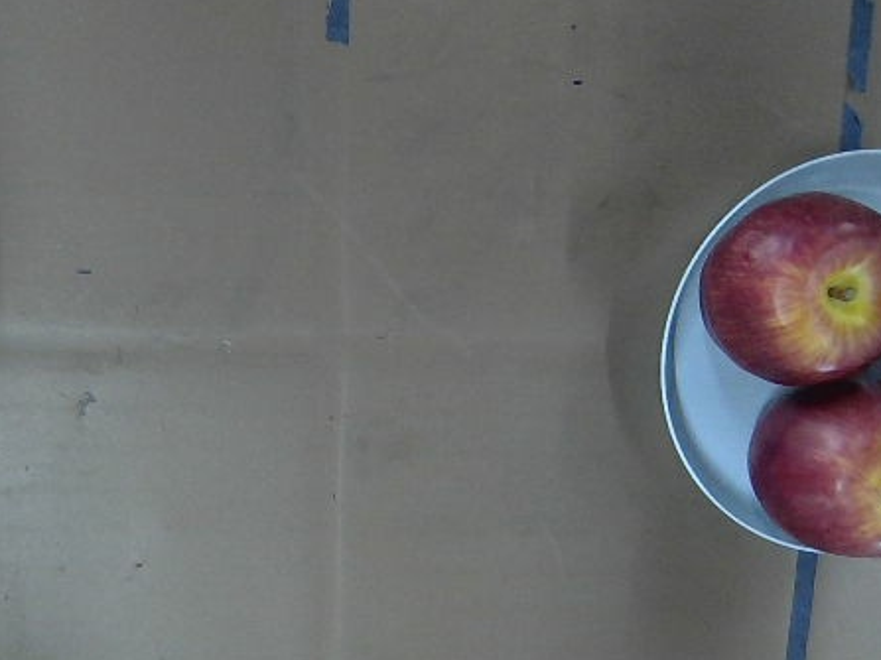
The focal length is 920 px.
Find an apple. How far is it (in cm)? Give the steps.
Position in the image: (811, 280)
Edge pixels: (743, 218), (874, 359)
Apparent size = √((874 − 743)² + (359 − 218)²) = 192 px
Physical size ≈ 7.7 cm
Depth = focal length × physical size ÷ apparent size = 920 × 7.7 ÷ 192 = 36.9 cm
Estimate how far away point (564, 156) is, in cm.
41.4
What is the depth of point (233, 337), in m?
0.42
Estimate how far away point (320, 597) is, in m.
0.45
